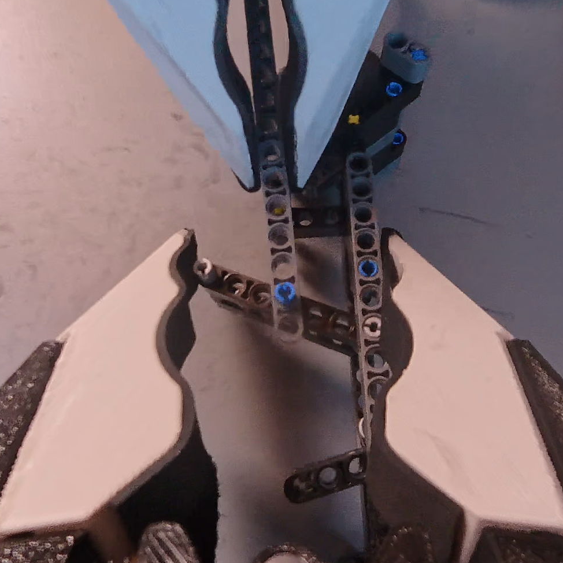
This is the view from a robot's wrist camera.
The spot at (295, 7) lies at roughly 10 cm from the camera.
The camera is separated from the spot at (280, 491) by 16 cm.
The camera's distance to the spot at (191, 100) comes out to 11 cm.
